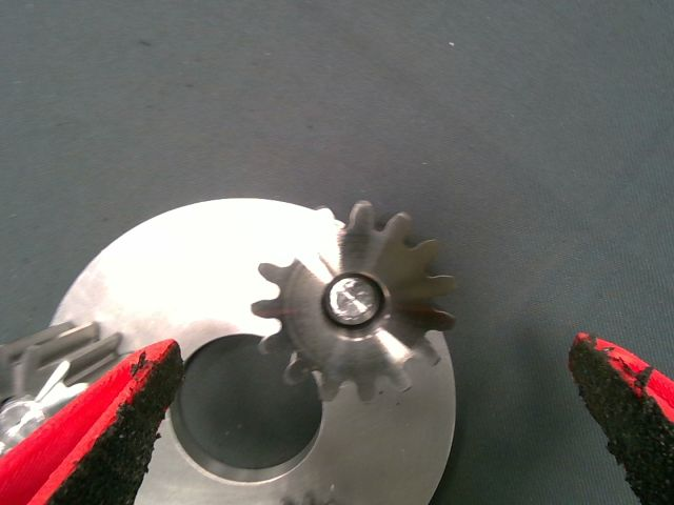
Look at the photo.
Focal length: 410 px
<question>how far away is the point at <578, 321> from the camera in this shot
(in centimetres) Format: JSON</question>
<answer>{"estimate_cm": 14}</answer>
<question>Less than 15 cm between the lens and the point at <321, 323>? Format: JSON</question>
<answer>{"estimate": true}</answer>
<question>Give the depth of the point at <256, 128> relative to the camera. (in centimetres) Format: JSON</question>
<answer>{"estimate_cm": 13}</answer>
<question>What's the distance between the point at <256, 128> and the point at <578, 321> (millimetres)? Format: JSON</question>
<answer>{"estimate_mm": 127}</answer>
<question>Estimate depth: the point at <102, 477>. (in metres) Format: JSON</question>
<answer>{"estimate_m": 0.07}</answer>
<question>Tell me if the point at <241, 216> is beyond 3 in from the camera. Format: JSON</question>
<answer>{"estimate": true}</answer>
